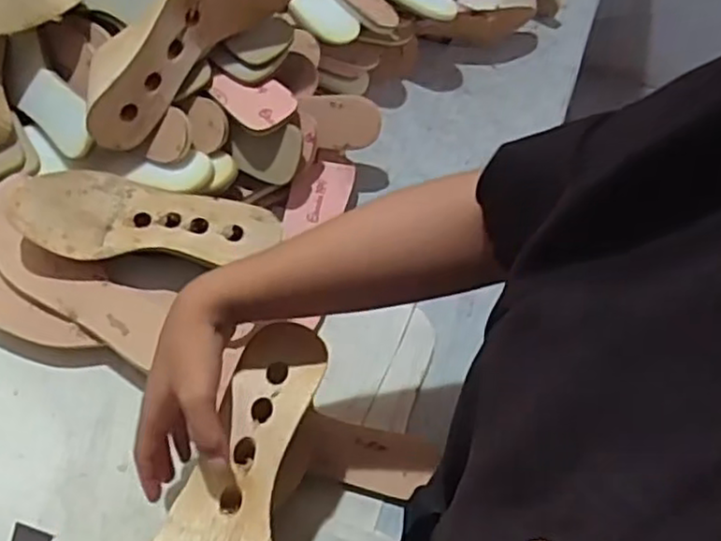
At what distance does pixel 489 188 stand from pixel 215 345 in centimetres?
19.6

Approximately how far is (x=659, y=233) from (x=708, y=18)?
5.198 ft

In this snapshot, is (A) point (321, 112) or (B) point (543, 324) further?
(A) point (321, 112)

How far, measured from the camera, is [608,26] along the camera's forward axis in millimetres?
1551

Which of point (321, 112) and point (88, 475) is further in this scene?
point (321, 112)

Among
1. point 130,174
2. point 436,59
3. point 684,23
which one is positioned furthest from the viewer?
point 684,23

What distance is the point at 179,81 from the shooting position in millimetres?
624

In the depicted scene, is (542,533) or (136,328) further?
(136,328)

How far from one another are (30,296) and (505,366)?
0.453 m

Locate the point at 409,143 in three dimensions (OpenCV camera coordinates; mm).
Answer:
(52, -137, 760)

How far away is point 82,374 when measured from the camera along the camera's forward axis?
604 millimetres

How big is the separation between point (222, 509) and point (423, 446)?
18.3 cm

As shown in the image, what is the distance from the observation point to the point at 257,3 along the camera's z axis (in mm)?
618

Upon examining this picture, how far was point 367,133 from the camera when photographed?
682mm

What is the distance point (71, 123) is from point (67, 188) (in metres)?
0.065

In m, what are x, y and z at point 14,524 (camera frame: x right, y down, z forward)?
(-0.269, 0.197, 0.534)

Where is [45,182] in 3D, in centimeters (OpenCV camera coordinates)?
(-27.1, -7.5, 59.1)

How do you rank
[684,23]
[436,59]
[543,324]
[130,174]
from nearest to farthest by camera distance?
[543,324] → [130,174] → [436,59] → [684,23]

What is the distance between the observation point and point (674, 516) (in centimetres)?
21.3

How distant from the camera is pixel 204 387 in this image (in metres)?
0.436

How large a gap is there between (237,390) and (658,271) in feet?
0.992

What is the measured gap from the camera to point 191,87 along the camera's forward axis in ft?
2.072

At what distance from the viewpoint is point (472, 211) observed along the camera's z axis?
434 millimetres
